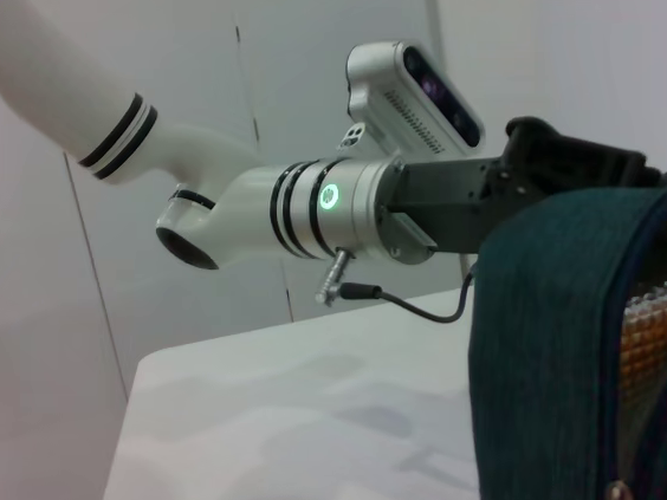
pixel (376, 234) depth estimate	31.9 centimeters
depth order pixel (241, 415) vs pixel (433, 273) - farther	pixel (433, 273)
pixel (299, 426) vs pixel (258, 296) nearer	pixel (299, 426)
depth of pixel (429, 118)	38.2 centimeters
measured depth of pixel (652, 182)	24.4 centimeters
